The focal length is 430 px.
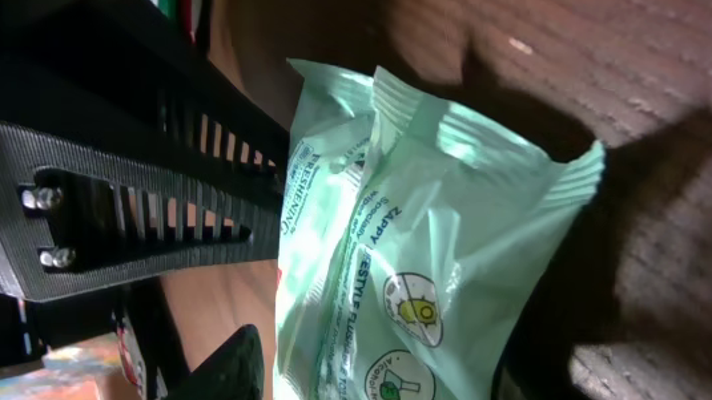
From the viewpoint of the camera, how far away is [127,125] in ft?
0.318

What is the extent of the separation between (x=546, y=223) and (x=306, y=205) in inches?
2.02

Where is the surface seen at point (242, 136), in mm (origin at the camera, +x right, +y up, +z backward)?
(-33, 19, -126)

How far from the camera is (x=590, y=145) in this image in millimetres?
72

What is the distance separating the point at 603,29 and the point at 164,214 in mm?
106

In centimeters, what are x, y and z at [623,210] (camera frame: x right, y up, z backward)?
(4.3, -0.2, -6.9)

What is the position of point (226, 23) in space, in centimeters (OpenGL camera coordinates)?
(-5.4, 7.4, -17.9)

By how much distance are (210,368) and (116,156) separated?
0.050m

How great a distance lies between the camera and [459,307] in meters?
0.071

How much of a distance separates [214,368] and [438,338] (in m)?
0.038

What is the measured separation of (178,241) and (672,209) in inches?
4.37

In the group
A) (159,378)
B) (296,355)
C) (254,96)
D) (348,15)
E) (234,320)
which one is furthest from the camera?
(159,378)

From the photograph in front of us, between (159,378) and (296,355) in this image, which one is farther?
(159,378)

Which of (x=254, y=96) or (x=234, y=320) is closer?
(x=254, y=96)

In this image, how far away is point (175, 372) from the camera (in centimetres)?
34.9

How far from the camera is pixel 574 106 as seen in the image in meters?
0.072

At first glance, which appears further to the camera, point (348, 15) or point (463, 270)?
point (348, 15)

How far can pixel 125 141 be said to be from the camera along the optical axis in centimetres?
9.5

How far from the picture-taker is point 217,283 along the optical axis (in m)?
0.248

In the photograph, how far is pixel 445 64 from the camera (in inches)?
3.64

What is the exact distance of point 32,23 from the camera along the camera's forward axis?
9.9 centimetres

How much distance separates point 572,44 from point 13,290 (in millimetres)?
142

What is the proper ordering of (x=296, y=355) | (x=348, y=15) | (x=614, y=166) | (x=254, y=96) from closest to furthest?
1. (x=614, y=166)
2. (x=296, y=355)
3. (x=348, y=15)
4. (x=254, y=96)
